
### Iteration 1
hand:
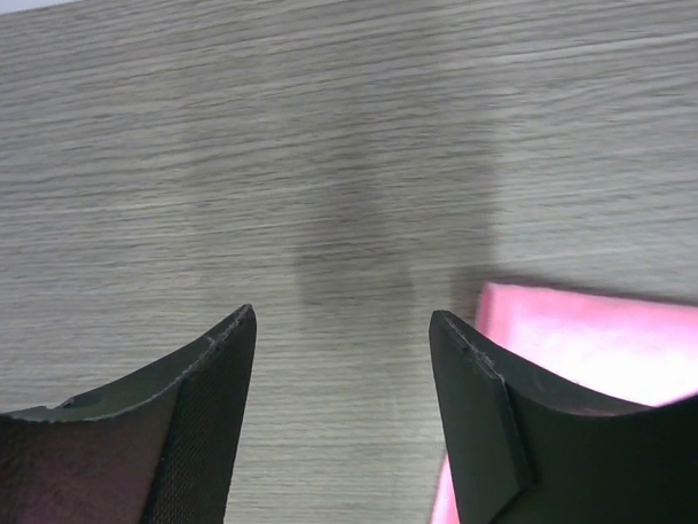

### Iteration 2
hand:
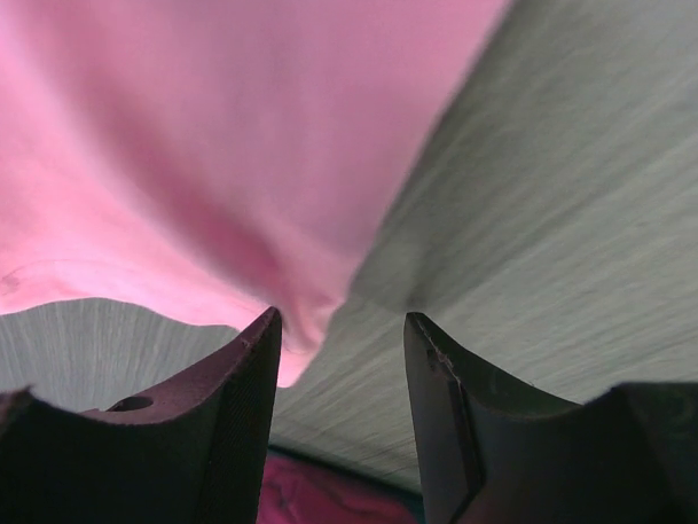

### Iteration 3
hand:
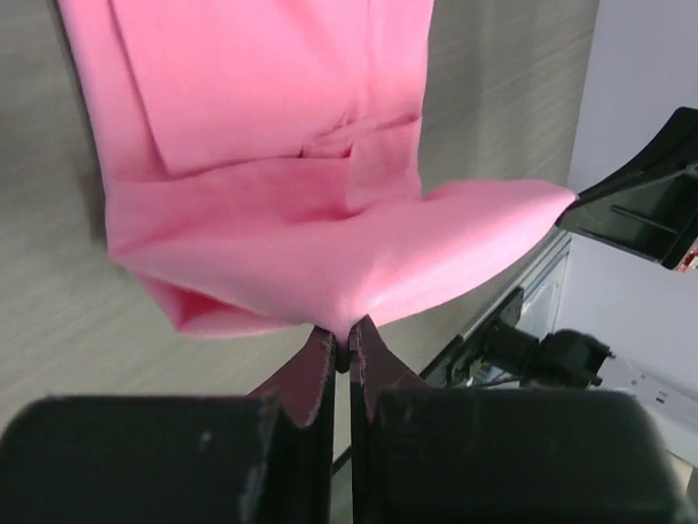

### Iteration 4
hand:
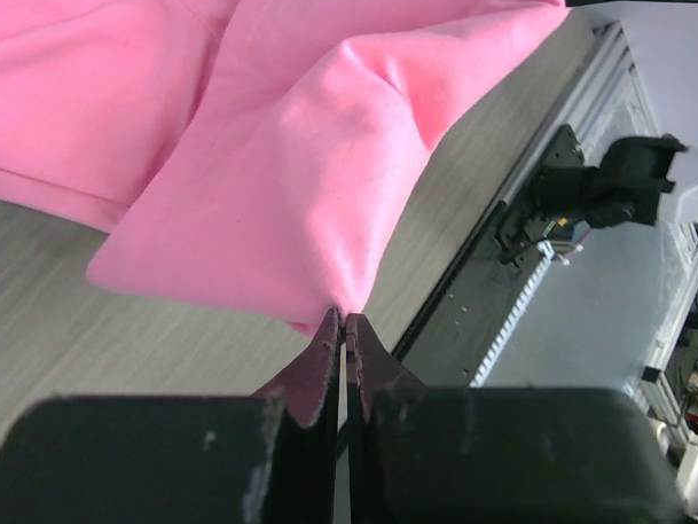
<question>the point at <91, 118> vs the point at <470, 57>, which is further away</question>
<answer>the point at <91, 118></answer>
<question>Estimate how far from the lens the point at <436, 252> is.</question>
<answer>18.5 in</answer>
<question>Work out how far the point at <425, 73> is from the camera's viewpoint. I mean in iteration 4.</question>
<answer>7.5 in</answer>
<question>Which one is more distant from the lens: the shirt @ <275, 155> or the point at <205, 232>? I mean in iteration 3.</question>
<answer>the shirt @ <275, 155></answer>
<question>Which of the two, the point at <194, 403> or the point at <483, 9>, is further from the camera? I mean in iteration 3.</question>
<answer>the point at <483, 9></answer>
